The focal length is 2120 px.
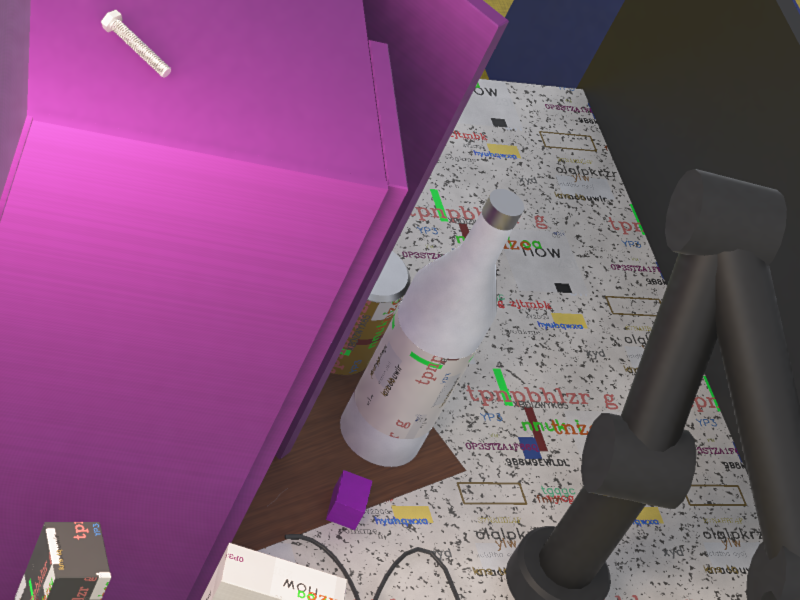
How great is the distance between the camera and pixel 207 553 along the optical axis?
160.0 cm

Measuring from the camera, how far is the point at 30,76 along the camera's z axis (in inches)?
50.66

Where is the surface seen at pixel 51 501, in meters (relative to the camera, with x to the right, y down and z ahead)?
(-0.253, 0.146, 1.535)

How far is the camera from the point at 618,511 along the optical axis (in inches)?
68.17

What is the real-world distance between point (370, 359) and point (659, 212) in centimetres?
42.5

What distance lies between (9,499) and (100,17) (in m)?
0.382

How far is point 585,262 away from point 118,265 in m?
0.881

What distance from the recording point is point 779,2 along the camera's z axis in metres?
2.025

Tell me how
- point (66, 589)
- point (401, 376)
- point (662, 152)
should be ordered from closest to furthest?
point (66, 589) → point (401, 376) → point (662, 152)

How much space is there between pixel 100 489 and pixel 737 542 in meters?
0.691

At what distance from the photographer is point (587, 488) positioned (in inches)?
67.68

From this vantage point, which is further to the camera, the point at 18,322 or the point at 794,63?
the point at 794,63

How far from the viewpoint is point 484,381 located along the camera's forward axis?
6.532ft

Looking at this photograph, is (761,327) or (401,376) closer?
(761,327)

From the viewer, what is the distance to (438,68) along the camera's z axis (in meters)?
1.541

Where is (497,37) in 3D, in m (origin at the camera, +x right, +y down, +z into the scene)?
(0.069, -0.187, 1.507)

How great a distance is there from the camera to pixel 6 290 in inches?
53.82
